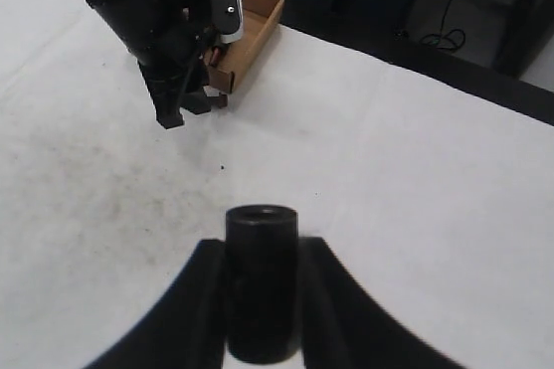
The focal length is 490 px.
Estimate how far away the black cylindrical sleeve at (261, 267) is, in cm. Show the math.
Actual size ~ 3.6 cm
Edges: (260, 205), (263, 364)
Size in the image = sqrt((263 - 260)**2 + (364 - 205)**2) = 159 px
Depth = focal length * actual size / size in the image = 490 * 3.6 / 159 = 11.1 cm
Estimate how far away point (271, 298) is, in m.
0.108
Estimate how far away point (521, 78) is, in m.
1.537
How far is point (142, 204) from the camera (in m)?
0.511
